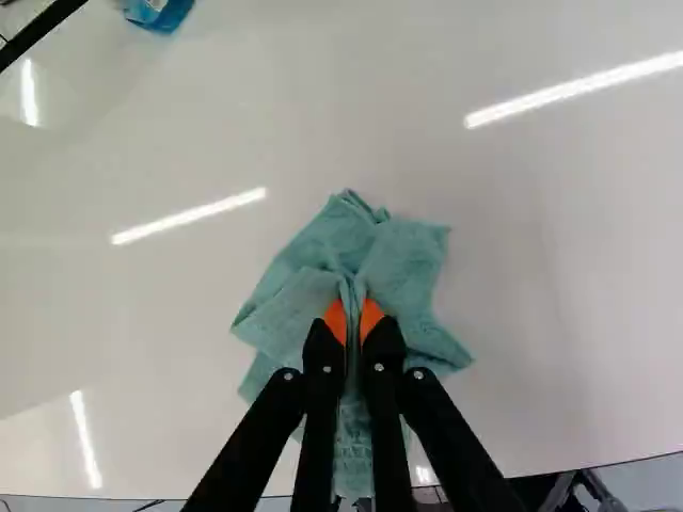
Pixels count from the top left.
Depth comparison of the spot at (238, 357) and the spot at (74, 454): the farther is the spot at (74, 454).
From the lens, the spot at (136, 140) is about 0.26 metres away.
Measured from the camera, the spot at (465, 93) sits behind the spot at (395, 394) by 0.08 metres.
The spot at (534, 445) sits 0.19 metres from the camera.
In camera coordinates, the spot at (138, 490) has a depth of 0.27 metres.
